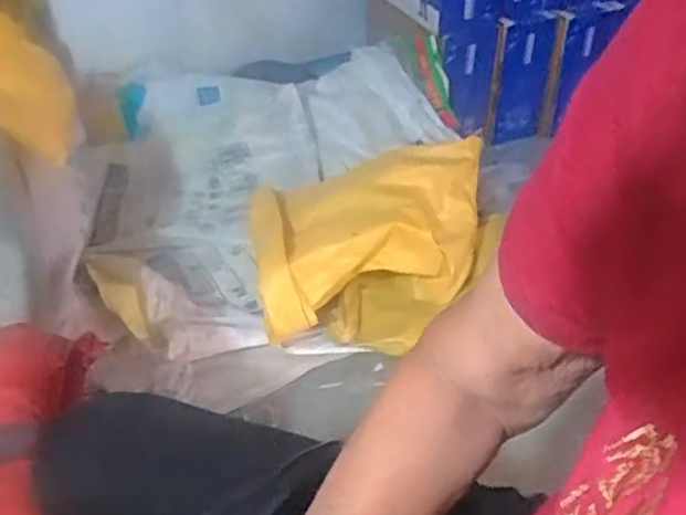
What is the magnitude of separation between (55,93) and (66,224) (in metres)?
0.219

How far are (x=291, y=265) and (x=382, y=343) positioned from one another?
0.207 metres

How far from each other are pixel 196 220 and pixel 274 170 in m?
0.196

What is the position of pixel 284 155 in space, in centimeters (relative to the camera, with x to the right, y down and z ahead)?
(-12.3, -21.4, 150.4)

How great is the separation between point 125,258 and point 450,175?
625mm

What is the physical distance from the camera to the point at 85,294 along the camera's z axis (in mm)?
1285

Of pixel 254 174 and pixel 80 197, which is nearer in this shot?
pixel 80 197

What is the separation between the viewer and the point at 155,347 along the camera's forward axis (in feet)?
3.815

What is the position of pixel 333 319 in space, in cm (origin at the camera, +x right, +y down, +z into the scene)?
(-1.7, 10.5, 120.3)

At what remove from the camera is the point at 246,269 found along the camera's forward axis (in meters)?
1.336

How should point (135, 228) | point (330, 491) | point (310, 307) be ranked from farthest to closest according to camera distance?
point (135, 228)
point (310, 307)
point (330, 491)

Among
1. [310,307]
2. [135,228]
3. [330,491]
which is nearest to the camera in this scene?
[330,491]

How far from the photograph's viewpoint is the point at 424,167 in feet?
4.192

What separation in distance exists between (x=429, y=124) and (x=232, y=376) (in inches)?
31.77

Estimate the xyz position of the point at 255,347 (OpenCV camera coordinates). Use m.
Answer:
(-0.146, 0.151, 1.201)

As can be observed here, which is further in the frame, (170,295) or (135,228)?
(135,228)

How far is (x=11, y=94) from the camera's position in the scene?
1147mm

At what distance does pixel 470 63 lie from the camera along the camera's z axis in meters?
1.672

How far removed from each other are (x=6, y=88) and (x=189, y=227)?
42.9cm

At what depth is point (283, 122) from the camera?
1469mm

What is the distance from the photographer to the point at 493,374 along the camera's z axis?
36.6cm

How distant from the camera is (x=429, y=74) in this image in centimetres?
163.7
